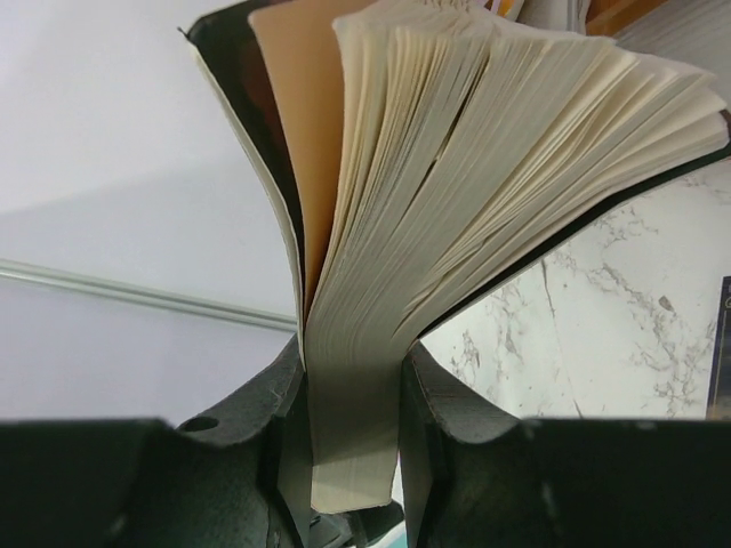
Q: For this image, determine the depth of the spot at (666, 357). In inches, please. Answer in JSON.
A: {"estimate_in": 13.2}
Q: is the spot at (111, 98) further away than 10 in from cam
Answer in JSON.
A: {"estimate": true}
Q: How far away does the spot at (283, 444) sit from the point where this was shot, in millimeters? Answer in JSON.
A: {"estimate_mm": 70}
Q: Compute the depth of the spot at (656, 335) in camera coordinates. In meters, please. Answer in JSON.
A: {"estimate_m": 0.346}
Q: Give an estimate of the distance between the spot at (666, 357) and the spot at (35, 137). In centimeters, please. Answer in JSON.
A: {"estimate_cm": 79.2}
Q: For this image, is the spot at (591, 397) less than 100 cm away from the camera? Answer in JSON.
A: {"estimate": true}
